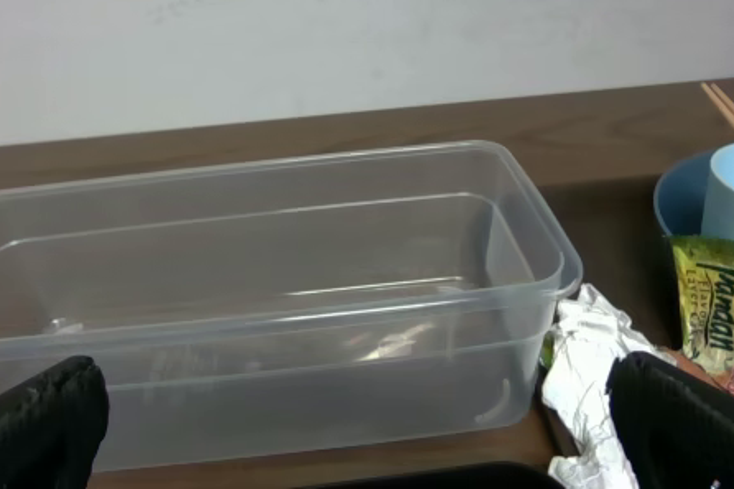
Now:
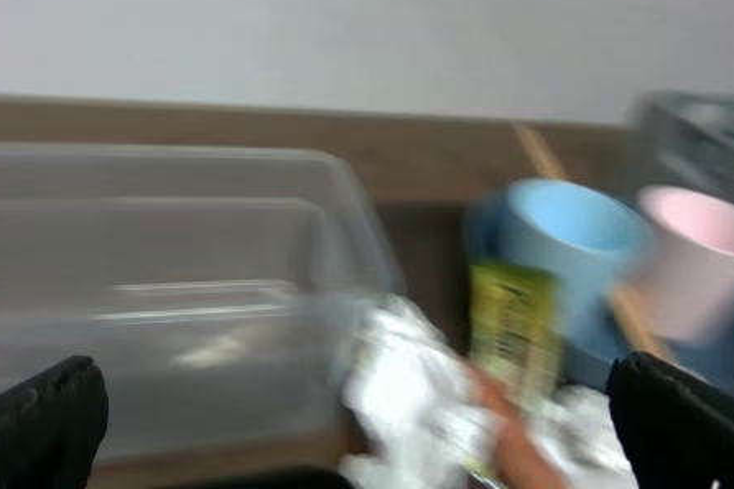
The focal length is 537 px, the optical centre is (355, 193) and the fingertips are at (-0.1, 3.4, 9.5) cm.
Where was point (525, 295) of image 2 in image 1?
out of view
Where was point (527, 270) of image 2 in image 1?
out of view
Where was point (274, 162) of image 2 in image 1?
[434, 155]
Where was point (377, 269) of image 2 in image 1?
[558, 257]
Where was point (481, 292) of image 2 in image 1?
[685, 275]
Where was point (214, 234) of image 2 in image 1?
[380, 234]
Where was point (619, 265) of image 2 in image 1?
out of view
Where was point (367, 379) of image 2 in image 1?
[563, 375]
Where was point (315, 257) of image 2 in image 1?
[487, 249]
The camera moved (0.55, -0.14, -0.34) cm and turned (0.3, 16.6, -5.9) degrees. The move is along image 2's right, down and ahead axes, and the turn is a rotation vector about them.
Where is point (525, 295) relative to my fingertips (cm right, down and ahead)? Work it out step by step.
Match in image 1: out of view, so can't triangulate
Depth by eye ~ 28.5 cm
Right of the camera = (x - centre x) * depth / focal length = (525 - 355) * 28.5 / 537 = 9.0 cm
Down from the camera = (y - centre y) * depth / focal length = (295 - 193) * 28.5 / 537 = 5.4 cm
Offset = (right, down, depth) - fingertips = (9.0, 5.4, 28.5) - (-0.1, 3.4, 9.5) = (9.1, 2.0, 19.0) cm
Is that point where the fingertips would close? no
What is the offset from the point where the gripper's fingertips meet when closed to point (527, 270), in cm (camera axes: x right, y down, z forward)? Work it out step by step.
Match in image 1: out of view, so can't triangulate
Depth by eye ~ 28.4 cm
Right of the camera = (x - centre x) * depth / focal length = (527 - 355) * 28.4 / 537 = 9.1 cm
Down from the camera = (y - centre y) * depth / focal length = (270 - 193) * 28.4 / 537 = 4.1 cm
Offset = (right, down, depth) - fingertips = (9.1, 4.1, 28.4) - (-0.1, 3.4, 9.5) = (9.2, 0.7, 18.9) cm
Is that point where the fingertips would close? no
